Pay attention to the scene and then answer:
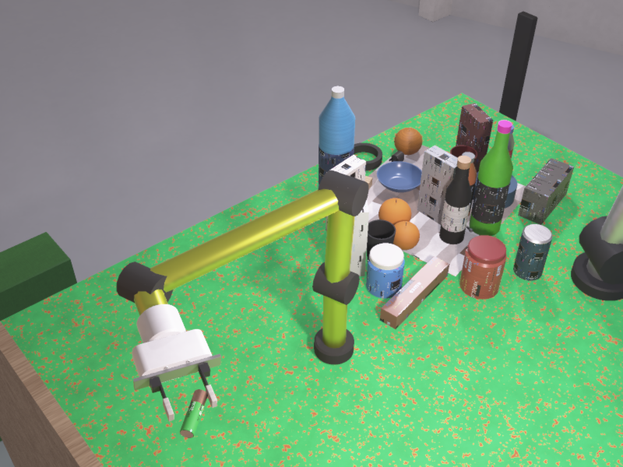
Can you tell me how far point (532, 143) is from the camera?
215.3cm

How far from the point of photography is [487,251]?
1628mm

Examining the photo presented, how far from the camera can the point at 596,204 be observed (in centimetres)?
194.6

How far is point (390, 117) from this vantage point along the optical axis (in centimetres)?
392.3

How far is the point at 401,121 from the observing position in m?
3.901

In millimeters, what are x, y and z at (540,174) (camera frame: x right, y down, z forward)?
(575, -147, 1891)

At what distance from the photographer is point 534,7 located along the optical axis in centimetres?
453.6

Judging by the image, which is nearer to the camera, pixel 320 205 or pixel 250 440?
pixel 320 205

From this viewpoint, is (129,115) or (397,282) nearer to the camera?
(397,282)

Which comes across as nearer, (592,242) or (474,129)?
(592,242)

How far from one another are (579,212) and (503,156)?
1.126 feet

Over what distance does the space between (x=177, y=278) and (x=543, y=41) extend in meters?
3.904

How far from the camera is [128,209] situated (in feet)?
10.996

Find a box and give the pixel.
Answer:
(474, 131)

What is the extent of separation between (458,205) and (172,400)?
775 millimetres

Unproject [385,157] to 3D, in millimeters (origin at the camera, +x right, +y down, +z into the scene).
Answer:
(207, -211, 2099)

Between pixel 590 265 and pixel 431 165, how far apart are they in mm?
429

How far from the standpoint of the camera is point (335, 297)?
142.4cm
